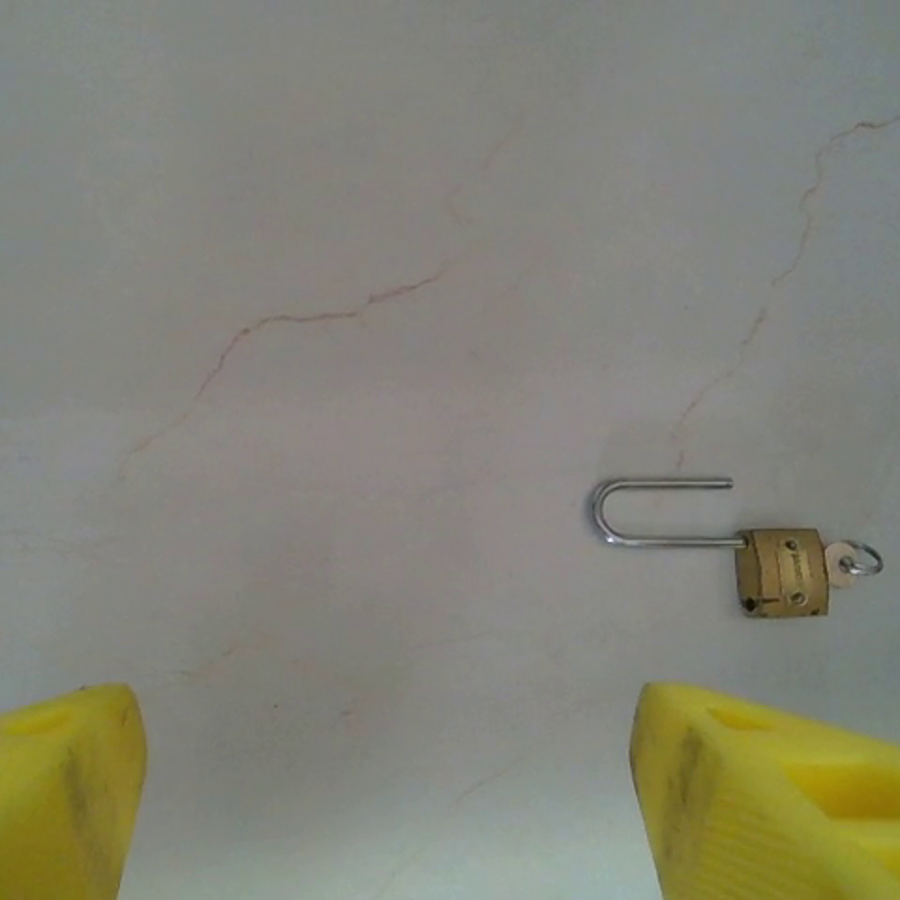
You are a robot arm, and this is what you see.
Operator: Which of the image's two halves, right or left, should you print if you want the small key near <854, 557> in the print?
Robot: right
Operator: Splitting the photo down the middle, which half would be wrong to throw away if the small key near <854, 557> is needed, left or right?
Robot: right
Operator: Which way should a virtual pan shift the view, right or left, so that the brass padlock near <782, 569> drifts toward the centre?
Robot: right
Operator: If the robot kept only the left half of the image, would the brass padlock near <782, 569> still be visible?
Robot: no
